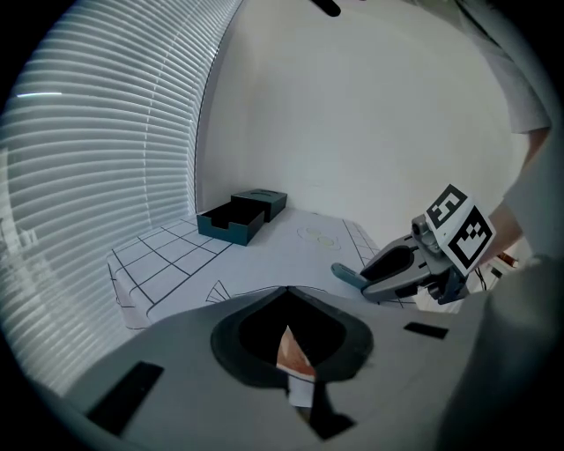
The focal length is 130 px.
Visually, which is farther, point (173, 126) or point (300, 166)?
point (300, 166)

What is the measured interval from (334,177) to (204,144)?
0.512 meters

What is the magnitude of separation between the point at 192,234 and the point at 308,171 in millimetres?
499

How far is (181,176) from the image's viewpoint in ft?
1.157

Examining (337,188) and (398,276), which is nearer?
(398,276)

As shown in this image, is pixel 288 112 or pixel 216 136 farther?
pixel 288 112

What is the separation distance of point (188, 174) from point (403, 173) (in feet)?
2.814

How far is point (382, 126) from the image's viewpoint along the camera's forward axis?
1.364ft

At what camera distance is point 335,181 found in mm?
541

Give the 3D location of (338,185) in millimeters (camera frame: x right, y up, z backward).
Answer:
(245, 170, -542)

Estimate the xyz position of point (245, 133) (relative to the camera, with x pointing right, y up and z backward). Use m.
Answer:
(-0.177, 0.435, -0.551)

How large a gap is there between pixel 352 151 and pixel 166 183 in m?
0.687

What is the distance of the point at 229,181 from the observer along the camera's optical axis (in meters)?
0.536

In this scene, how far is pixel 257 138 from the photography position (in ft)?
1.813

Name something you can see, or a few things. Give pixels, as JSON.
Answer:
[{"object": "white slatted blinds", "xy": [88, 175]}]

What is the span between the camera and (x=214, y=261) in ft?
0.705

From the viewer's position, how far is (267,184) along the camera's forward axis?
0.613 meters

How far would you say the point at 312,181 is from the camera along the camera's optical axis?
56.4 cm
